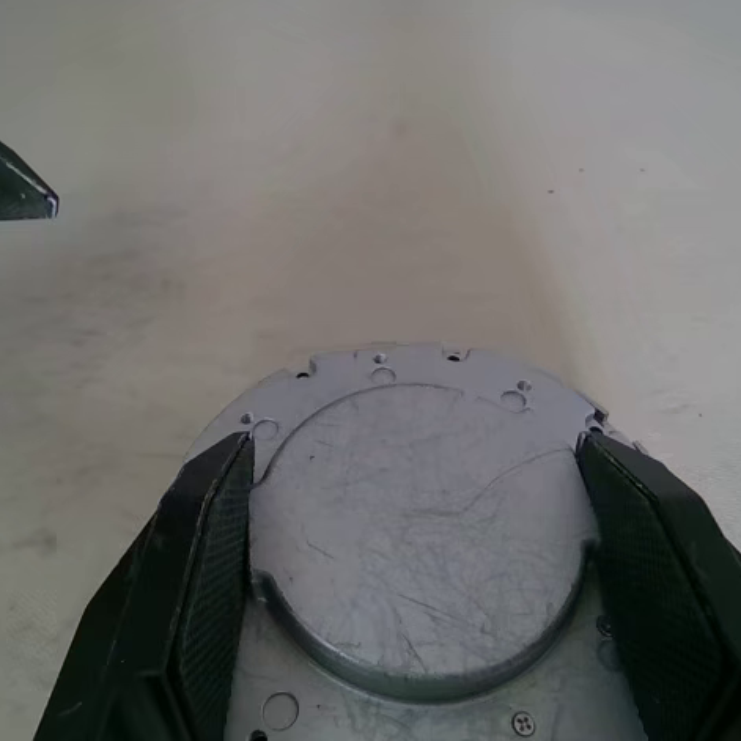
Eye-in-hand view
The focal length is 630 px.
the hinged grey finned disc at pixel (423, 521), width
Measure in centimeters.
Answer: ~5.2 centimeters
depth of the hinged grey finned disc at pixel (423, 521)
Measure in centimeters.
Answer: ~9.4 centimeters
